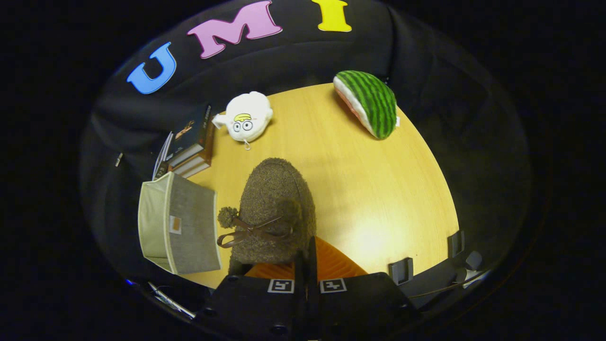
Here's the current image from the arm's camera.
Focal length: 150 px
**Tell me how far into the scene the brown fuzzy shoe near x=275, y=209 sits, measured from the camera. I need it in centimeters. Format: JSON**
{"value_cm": 12.3}

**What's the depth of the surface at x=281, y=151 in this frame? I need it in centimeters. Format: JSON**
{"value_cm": 43.3}

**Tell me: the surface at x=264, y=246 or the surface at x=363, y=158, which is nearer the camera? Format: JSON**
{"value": "surface at x=264, y=246"}

